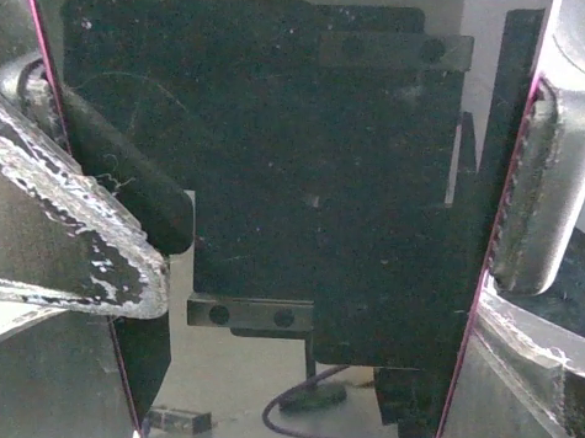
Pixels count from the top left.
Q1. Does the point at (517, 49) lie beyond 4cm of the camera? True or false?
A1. true

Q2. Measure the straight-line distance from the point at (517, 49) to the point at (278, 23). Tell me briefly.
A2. About 3.5cm apart.

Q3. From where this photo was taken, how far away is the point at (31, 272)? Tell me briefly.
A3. Looks like 8.8cm.

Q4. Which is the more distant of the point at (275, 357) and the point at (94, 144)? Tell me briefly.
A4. Farther: the point at (275, 357)

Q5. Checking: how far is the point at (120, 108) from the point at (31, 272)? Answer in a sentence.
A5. I'd say 3.2cm.

